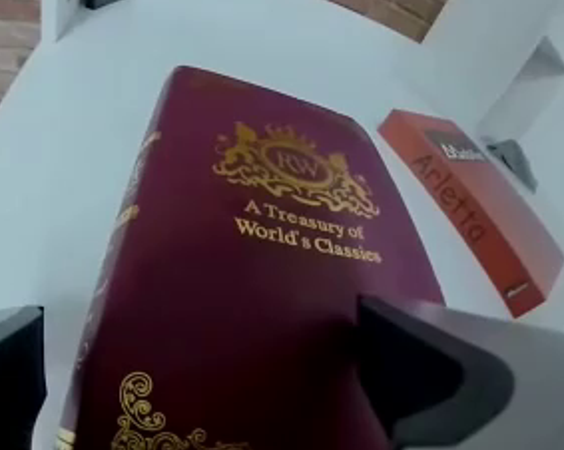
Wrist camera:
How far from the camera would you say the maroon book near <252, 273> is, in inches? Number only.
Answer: 4.5
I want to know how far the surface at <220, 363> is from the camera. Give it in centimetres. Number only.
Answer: 9.6
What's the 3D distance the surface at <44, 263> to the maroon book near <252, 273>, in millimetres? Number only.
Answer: 102
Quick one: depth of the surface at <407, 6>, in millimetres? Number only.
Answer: 615
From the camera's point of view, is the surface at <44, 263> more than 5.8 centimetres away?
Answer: Yep
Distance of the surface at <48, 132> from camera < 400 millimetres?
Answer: Yep
